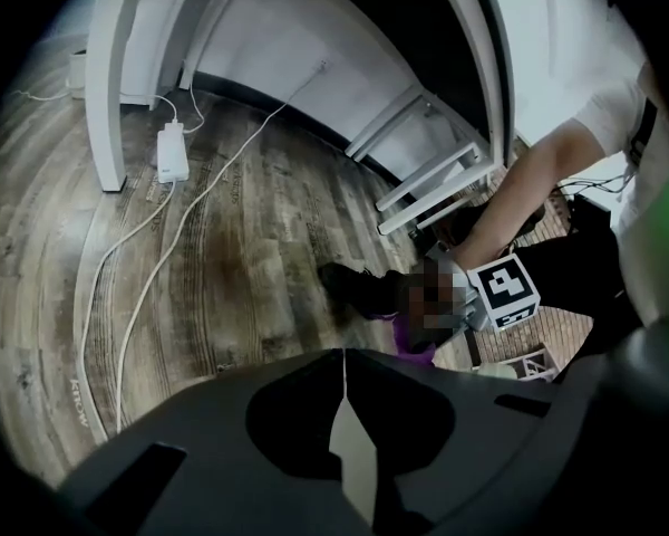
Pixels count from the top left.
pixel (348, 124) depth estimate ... 0.93 metres.
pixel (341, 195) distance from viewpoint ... 0.82 metres.
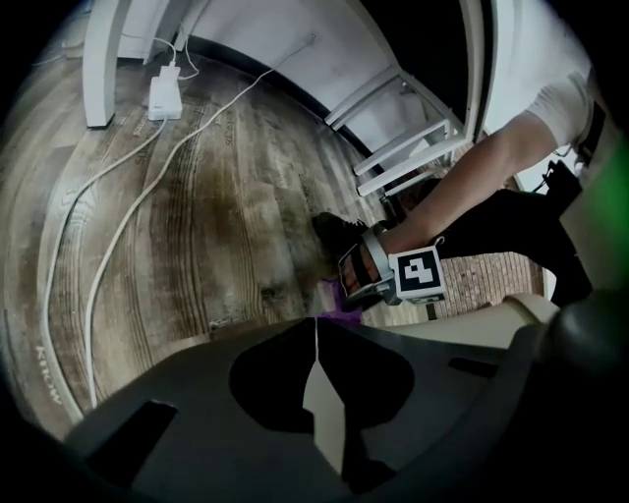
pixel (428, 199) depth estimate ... 0.20 metres.
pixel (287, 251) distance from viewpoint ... 0.34 metres.
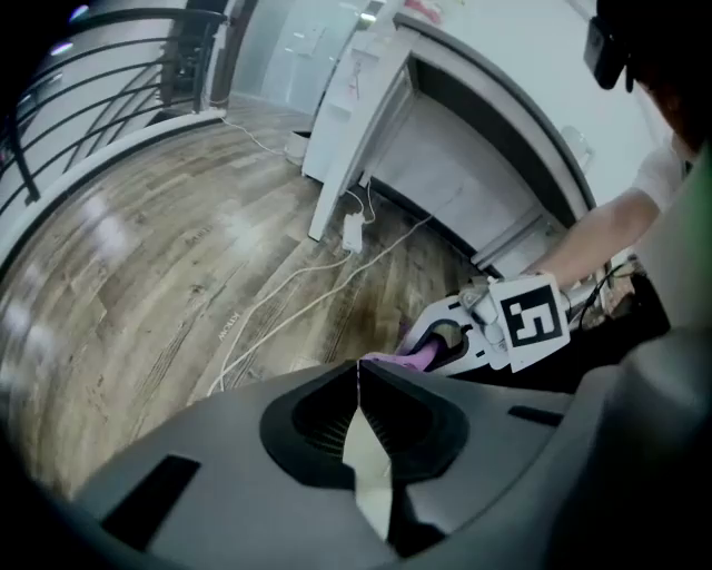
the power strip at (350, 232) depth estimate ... 0.74 metres.
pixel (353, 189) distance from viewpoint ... 1.04 metres.
